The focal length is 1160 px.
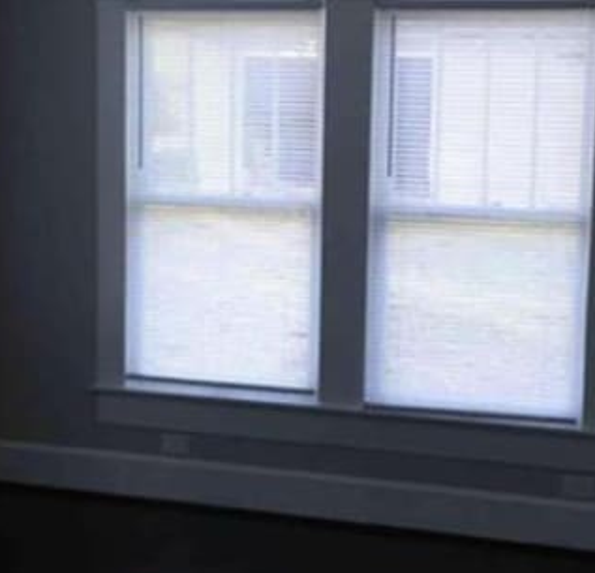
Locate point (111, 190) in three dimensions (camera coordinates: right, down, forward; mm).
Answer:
(-775, -400, 4797)

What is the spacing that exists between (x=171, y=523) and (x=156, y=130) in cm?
160

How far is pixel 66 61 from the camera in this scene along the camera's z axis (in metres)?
4.79

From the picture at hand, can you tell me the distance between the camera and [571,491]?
4.45 meters

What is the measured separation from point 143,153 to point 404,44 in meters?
1.18

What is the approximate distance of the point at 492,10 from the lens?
4.28 meters

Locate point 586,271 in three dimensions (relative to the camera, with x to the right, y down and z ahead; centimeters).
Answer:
(108, -6, 432)

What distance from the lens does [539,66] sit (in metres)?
4.26

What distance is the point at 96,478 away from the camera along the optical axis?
5.01 metres

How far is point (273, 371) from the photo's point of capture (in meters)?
4.75

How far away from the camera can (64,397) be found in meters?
5.01

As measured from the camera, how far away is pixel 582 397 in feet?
14.4

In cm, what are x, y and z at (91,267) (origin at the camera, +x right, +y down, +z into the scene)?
(-87, -8, 488)

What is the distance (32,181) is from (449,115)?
1802 mm

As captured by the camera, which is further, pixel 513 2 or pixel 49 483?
pixel 49 483

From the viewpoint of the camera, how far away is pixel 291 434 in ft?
15.5

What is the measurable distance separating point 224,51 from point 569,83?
1.35 metres

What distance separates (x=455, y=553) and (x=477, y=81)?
5.85 feet

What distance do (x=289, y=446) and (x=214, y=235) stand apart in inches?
35.9
